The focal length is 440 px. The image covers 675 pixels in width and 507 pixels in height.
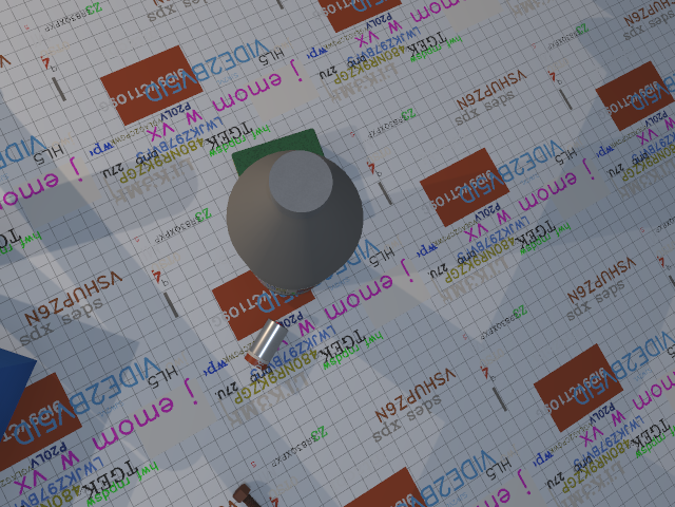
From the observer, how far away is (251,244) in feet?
0.861

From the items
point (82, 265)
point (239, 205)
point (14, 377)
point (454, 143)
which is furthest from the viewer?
point (454, 143)

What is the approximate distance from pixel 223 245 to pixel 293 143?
14.1 cm

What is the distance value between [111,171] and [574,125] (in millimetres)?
576

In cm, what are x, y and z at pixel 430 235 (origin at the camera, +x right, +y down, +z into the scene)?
(11.3, -2.2, 53.9)

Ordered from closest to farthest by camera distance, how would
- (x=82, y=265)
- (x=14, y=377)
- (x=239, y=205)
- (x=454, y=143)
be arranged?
(x=239, y=205)
(x=14, y=377)
(x=82, y=265)
(x=454, y=143)

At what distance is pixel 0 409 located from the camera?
0.434 m

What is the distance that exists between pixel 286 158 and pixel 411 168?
36.2 centimetres

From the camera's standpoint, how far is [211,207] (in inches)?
20.14

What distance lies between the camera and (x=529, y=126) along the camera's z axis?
57.4cm

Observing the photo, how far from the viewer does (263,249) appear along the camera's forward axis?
0.848ft

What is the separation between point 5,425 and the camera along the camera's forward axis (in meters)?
0.454

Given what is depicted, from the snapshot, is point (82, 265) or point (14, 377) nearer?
point (14, 377)

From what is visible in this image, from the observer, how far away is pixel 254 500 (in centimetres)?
47.3

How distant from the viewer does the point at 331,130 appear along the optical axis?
54.1 cm

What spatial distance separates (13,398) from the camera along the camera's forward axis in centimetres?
45.0

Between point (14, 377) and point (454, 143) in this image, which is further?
point (454, 143)

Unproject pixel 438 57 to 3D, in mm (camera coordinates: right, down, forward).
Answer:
(129, -251, 570)

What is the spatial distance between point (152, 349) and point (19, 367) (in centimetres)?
12.2

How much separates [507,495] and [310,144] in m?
0.461

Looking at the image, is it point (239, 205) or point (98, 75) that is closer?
point (239, 205)

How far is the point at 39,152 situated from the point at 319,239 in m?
0.420

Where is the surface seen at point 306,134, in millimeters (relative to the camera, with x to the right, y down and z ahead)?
(-35, -134, 503)
